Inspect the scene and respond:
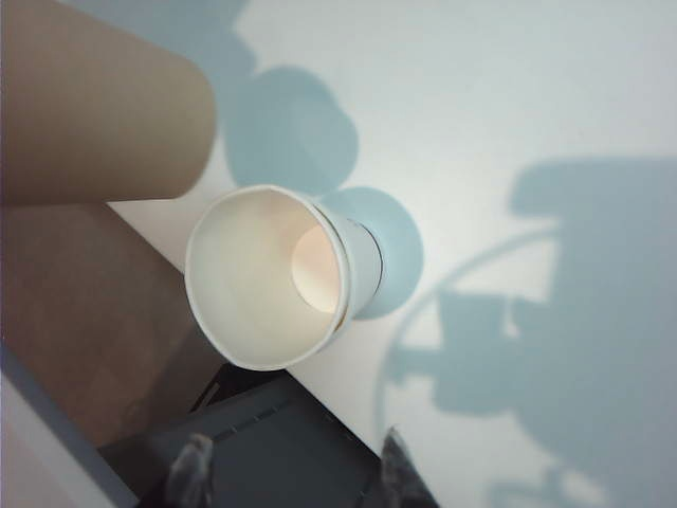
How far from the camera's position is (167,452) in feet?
1.911

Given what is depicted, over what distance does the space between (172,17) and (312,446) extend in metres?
0.691

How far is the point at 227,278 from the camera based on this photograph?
0.727 ft

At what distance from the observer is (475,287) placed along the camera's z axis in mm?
263

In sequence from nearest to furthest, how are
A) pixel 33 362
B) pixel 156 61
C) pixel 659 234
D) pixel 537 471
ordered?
pixel 156 61, pixel 659 234, pixel 537 471, pixel 33 362

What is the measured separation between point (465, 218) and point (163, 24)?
0.242 meters

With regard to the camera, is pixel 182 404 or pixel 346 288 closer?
pixel 346 288

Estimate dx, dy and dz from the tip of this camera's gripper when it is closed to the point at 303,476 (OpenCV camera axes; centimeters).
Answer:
(-5.3, 29.8, 62.8)

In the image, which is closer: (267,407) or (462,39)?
(462,39)

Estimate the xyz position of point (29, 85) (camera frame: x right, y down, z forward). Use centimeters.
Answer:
(-7.9, -4.2, 12.0)

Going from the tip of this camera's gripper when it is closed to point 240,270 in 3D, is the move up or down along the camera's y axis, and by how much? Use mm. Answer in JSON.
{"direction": "up", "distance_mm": 29}

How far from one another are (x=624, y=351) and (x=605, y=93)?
128 millimetres

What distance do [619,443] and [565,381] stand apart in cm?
3.9

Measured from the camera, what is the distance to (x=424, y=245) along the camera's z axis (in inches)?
10.70

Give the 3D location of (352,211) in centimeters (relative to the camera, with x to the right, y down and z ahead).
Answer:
(0.5, -2.5, 28.6)

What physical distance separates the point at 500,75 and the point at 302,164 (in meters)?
0.123

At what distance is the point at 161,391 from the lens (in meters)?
1.289

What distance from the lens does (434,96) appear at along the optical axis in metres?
0.268

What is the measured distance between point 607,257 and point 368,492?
69.6 centimetres

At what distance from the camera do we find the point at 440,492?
0.273 meters

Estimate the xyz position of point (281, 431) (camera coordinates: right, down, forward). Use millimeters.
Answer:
(-103, 295, 795)

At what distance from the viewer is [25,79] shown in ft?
0.393

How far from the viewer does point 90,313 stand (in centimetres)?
136.5

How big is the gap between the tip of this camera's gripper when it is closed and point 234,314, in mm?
129

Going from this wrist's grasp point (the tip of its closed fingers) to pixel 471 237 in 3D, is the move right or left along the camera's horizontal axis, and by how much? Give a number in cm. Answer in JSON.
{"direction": "right", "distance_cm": 7.8}

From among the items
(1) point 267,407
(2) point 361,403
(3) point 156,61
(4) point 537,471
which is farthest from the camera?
(1) point 267,407

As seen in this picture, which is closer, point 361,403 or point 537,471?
point 537,471
